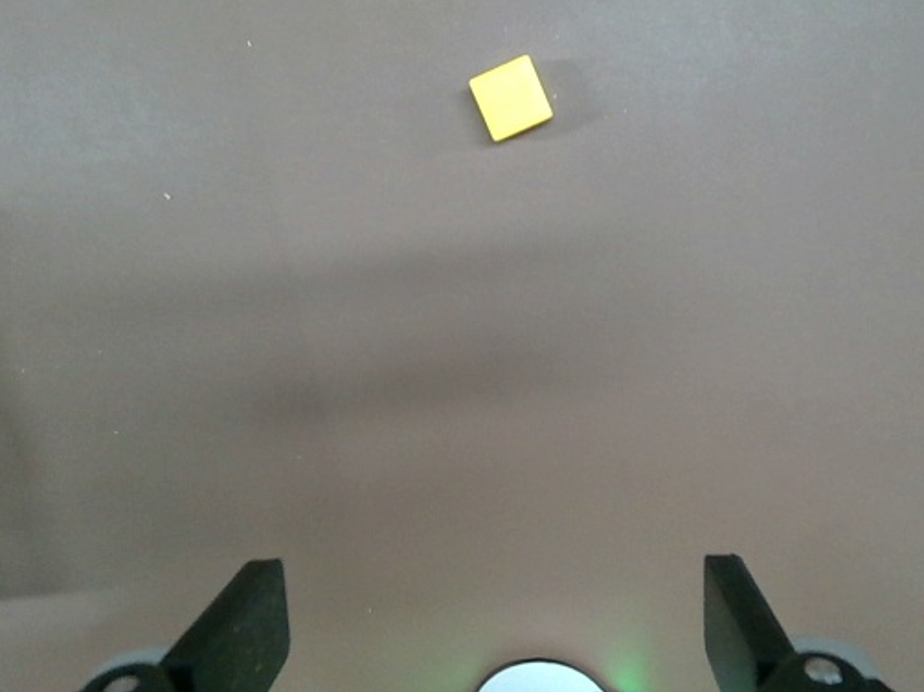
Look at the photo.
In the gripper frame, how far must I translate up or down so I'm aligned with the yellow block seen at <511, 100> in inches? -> up by 6.9
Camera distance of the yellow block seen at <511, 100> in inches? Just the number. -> 21.6
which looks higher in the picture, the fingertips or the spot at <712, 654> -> the fingertips
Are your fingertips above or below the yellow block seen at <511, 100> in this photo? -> below
